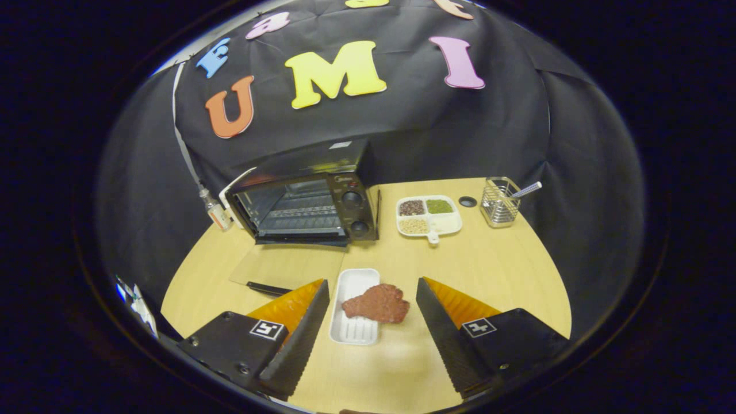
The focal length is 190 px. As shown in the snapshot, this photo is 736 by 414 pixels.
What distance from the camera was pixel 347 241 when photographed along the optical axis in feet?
1.288

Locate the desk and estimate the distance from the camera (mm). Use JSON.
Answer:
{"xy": [494, 269], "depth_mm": 290}

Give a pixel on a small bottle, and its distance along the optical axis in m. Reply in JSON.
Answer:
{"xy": [217, 212], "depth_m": 0.493}

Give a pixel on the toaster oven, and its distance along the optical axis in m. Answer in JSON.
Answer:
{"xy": [307, 201], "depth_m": 0.528}

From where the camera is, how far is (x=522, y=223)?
1.212 feet

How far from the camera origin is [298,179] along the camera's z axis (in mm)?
315

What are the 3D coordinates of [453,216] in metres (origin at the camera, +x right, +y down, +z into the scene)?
(0.196, 0.018, 0.424)

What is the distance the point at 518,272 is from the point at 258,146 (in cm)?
97.1

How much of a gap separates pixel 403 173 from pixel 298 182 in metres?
0.481

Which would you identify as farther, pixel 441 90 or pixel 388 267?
pixel 441 90

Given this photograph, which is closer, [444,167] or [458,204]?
[458,204]

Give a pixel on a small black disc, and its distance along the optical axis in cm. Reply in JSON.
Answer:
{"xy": [467, 201], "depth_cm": 48.0}

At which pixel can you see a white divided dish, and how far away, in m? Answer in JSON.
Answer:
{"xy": [428, 217], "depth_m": 0.430}

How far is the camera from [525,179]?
2.227ft

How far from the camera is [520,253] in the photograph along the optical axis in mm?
301

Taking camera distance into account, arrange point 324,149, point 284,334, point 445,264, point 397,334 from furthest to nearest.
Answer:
1. point 324,149
2. point 445,264
3. point 397,334
4. point 284,334

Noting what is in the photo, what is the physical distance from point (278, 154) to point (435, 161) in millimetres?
635

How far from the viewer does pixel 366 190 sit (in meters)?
0.324

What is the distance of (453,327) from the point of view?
71mm

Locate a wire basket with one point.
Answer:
(499, 203)

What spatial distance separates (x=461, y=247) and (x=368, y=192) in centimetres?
23.8

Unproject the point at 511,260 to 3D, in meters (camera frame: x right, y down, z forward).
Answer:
(0.292, 0.122, 0.294)

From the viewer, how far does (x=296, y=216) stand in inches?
19.05
